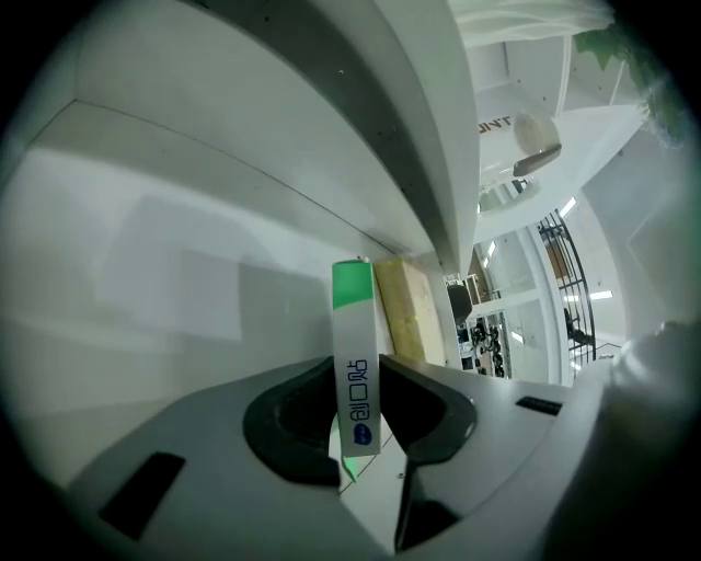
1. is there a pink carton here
No.
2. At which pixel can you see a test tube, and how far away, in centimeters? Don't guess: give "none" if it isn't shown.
none
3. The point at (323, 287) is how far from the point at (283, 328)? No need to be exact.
5 cm.
